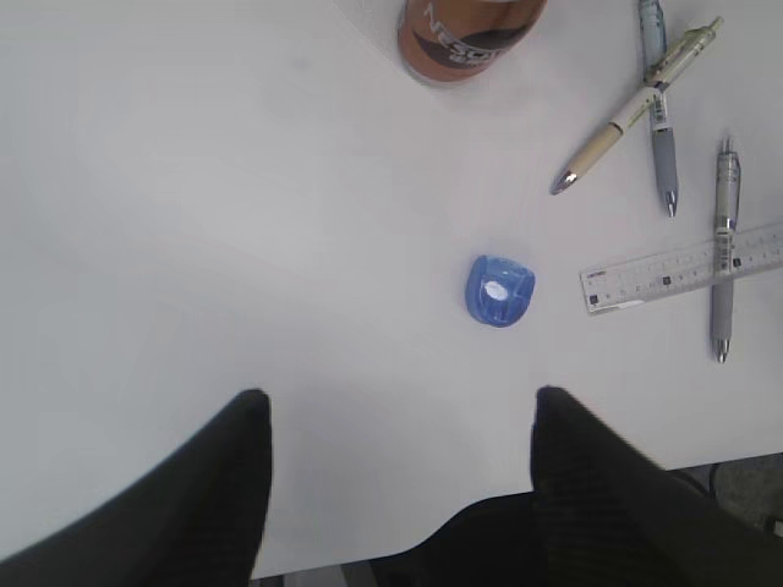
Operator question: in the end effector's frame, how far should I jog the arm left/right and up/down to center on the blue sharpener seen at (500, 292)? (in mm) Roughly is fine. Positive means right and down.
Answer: +60, +64
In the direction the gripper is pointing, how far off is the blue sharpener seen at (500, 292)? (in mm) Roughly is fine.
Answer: 223
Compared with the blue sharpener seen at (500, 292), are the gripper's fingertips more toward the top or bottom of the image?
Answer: bottom
